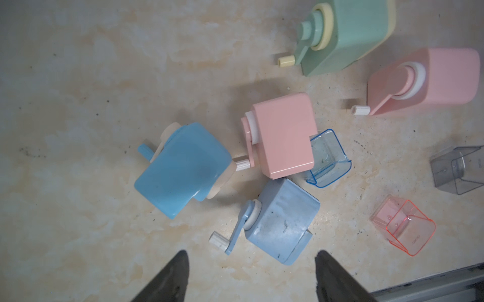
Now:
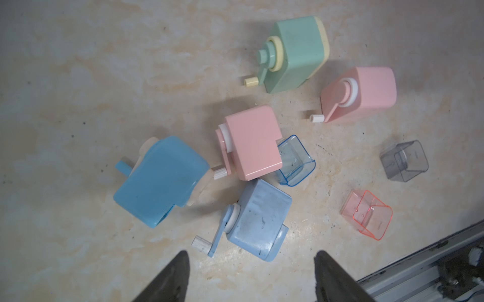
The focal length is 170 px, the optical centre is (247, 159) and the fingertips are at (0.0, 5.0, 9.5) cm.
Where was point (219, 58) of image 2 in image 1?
[251, 30]
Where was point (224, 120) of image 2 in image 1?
[252, 108]
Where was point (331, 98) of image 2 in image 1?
[384, 87]
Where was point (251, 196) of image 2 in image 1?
[275, 197]
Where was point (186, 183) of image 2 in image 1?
[207, 176]
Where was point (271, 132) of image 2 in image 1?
[304, 127]
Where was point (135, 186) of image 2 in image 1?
[155, 176]
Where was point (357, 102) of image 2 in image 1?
[420, 95]
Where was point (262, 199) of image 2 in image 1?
[287, 201]
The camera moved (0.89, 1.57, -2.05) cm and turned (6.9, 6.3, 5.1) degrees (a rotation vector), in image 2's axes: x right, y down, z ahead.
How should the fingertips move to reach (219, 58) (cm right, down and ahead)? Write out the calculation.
Match in image 1: (251, 30)
Lens distortion: small
Without the rotation = (251, 30) rotated by (-6.9, -6.3, -5.1) degrees = (223, 60)
Parallax in x = 223 - 219 = 4 px, too small to triangulate
Depth by eye ≈ 24.5 cm
Right of the camera ≈ -4.0 cm
Down from the camera ≈ -13.8 cm
From the fingertips = (right, down, depth) - fingertips = (-4.0, -13.8, 24.5) - (0.0, 5.0, 9.5) = (-4.0, -18.8, 15.0) cm
Between the fingers? no
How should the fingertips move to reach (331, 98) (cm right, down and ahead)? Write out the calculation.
Match in image 1: (384, 87)
Lens distortion: small
Without the rotation = (384, 87) rotated by (-6.9, -6.3, -5.1) degrees = (346, 105)
Parallax in x = 346 - 331 = 15 px
Pixels from centre = 346 - 247 = 99 px
Depth = (focal length * move right - pixels from centre * move ahead) / parallax = (170 * 0.89 - 99 * (-2.05)) / 15 = (151.3 - (-202.95)) / 15 = 354.25 / 15 = 23.6 cm
Right of the camera ≈ 11.7 cm
Down from the camera ≈ -8.1 cm
From the fingertips = (right, down, depth) - fingertips = (11.7, -8.1, 23.6) - (0.0, 5.0, 9.5) = (11.7, -13.1, 14.1) cm
Between the fingers? no
